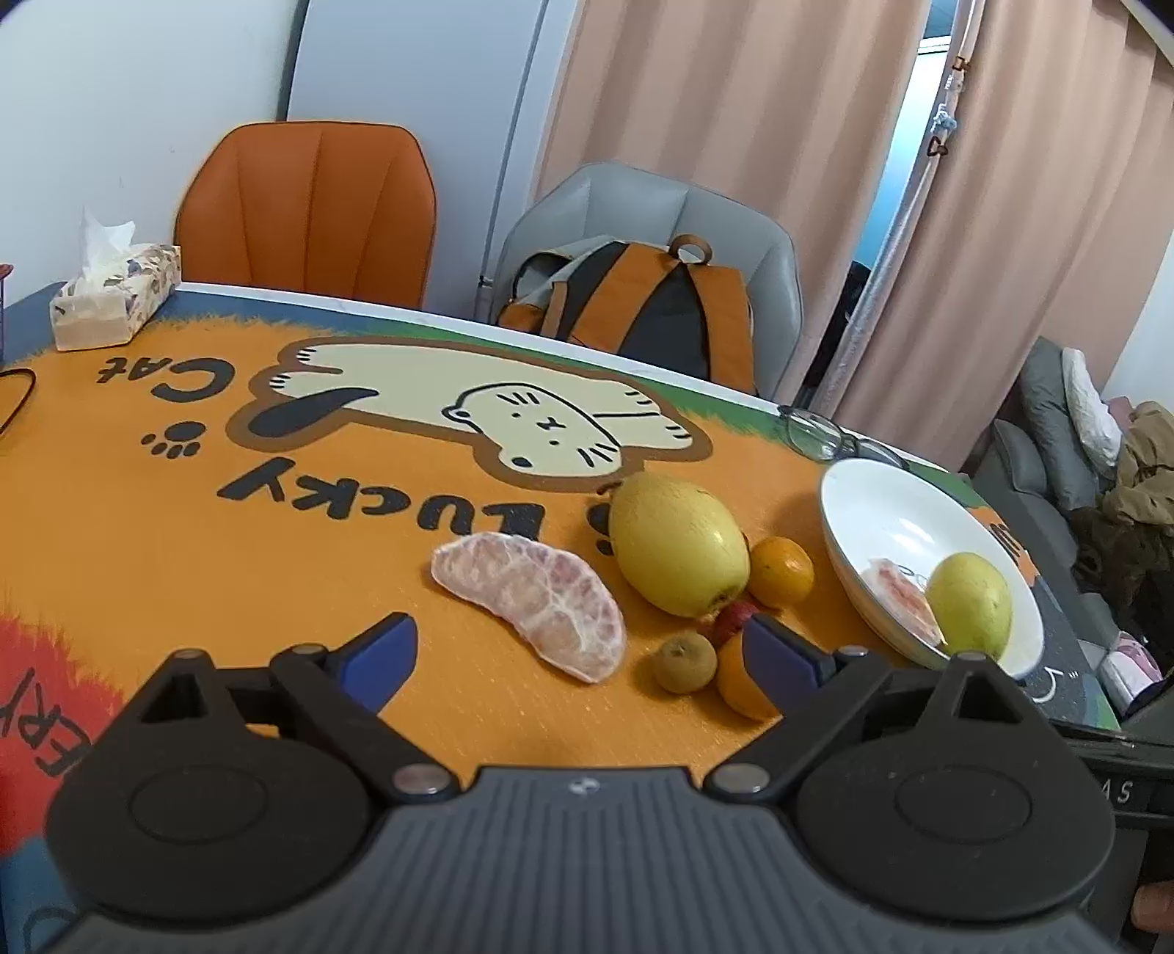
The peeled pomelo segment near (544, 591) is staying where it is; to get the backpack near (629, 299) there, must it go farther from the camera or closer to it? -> closer
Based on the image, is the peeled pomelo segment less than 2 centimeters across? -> no
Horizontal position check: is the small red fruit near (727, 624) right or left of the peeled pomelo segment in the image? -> right
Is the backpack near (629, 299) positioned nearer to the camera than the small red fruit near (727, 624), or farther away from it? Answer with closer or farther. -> farther
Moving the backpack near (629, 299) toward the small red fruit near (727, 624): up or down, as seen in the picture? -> down
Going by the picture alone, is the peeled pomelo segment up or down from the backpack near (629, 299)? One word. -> down
